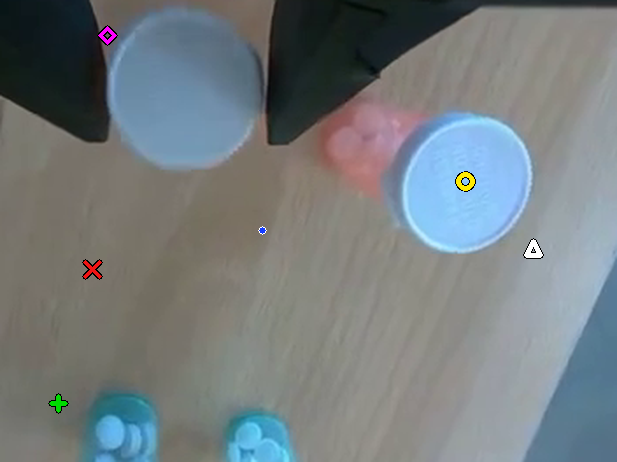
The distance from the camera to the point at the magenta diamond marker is 14 centimeters.
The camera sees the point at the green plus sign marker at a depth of 17 centimeters.
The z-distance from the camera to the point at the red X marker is 16 centimeters.
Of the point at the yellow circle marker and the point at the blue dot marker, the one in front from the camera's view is the point at the yellow circle marker.
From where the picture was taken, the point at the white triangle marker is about 20 centimeters away.
